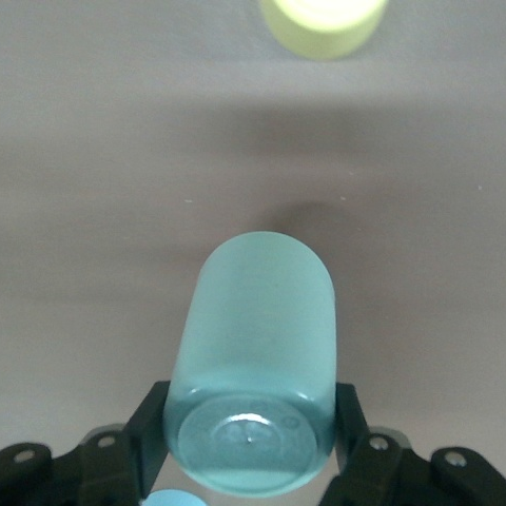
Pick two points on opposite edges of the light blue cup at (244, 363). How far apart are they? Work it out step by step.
Physical size: about 5.6 cm
Opposite edges: (176, 361), (335, 367)
Apparent size = sqrt((335 - 176)^2 + (367 - 361)^2) = 159 px
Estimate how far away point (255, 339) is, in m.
0.134
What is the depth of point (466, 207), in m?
0.285
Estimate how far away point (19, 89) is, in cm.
26.6
